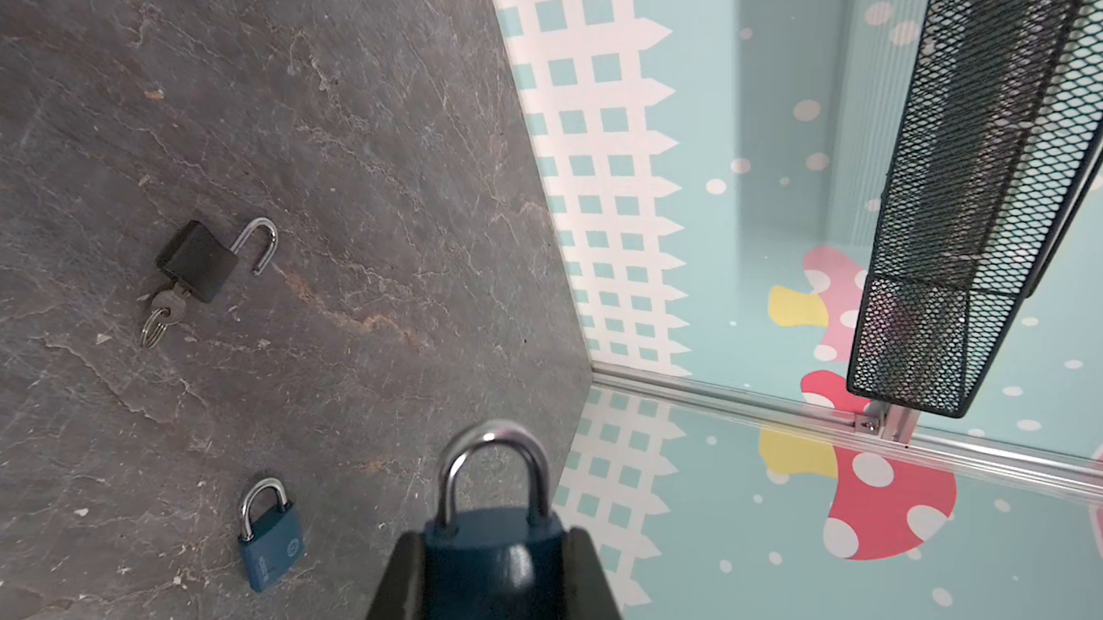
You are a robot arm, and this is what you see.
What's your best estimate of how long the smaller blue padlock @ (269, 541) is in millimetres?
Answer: 60 mm
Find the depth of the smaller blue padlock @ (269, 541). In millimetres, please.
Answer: 323 mm
